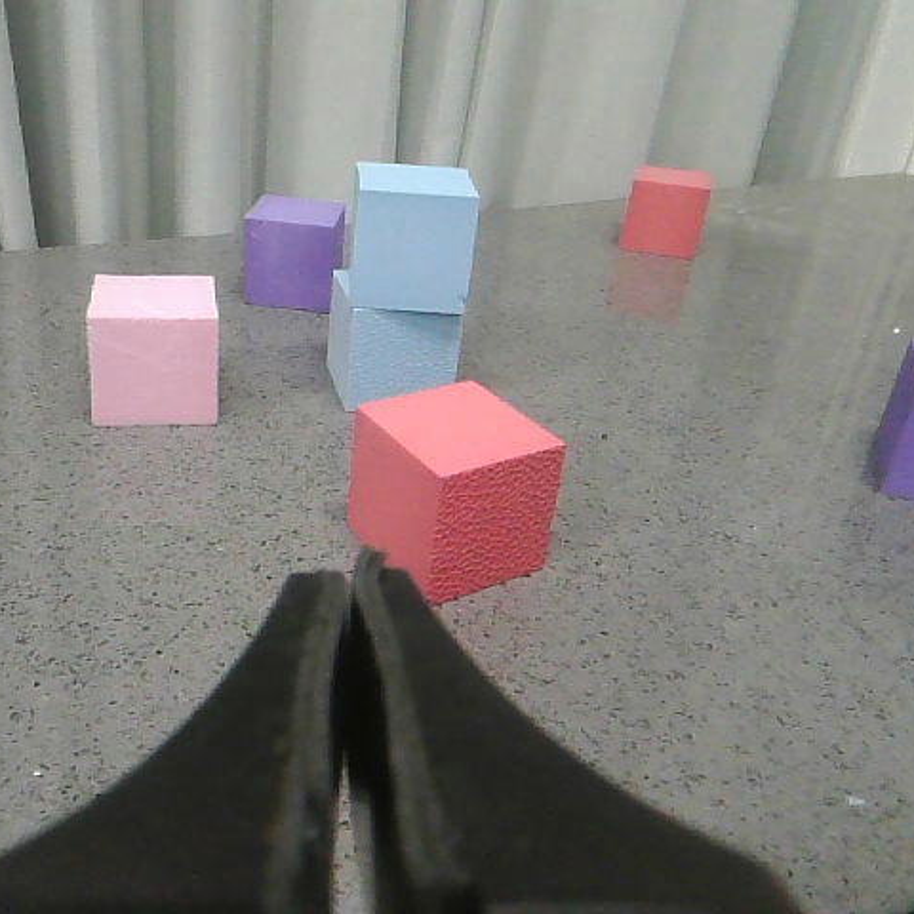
Do you think the pebbly blue block @ (414, 210) is narrow enough for the gripper fingers if they open to 1 inch? Return JSON.
Answer:
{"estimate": false}
Without touching the camera, which way should the purple cube @ (292, 233) be moved sideways so that it's centred horizontally in the frame? Return JSON.
Answer:
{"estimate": "right"}
